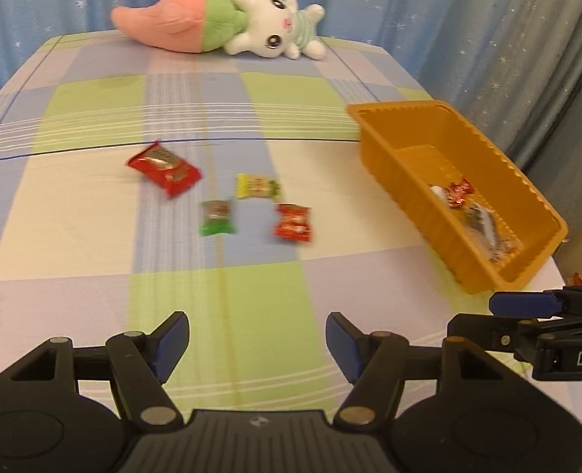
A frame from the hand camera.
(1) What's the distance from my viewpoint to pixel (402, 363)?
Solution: about 3.3 inches
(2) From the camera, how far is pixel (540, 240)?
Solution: about 14.3 inches
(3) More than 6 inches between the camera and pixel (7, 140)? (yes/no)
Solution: yes
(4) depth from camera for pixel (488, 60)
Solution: about 36.9 inches
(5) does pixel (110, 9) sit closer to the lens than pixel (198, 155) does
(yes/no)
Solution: no
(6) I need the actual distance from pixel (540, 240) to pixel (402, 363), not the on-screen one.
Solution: about 16.3 inches
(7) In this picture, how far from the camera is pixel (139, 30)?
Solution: about 18.5 inches
